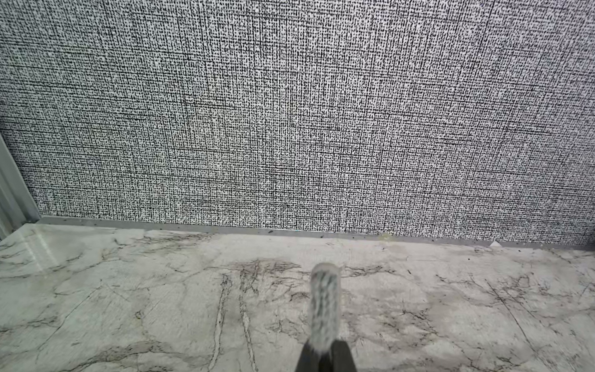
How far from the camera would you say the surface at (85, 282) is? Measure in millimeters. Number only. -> 367
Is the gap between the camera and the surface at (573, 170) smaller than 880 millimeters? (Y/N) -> Y
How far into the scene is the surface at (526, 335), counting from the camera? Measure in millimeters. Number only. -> 304
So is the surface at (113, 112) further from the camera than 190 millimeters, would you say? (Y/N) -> Y
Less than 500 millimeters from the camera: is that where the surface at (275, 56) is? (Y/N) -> Y
